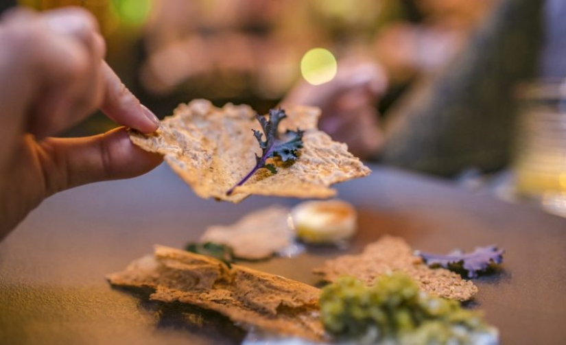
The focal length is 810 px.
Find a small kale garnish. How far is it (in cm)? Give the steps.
Position in the image: (466, 259)
Edge pixels: (416, 254), (502, 258)
Size in the image = √((502 - 416)² + (258 - 254)²) = 86 px
Actual size ≈ 4.6 cm
Depth = focal length · actual size / size in the image = 810 · 4.6 / 86 = 43.3 cm
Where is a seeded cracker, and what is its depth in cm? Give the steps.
Position in the image: (235, 149)
Edge pixels: (130, 134), (369, 171)
Size in the image = √((369 - 130)² + (171 - 134)²) = 242 px
Actual size ≈ 12.0 cm
Depth = focal length · actual size / size in the image = 810 · 12.0 / 242 = 40.2 cm
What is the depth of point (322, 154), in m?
0.41
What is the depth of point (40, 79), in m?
0.32
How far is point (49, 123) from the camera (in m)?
0.34
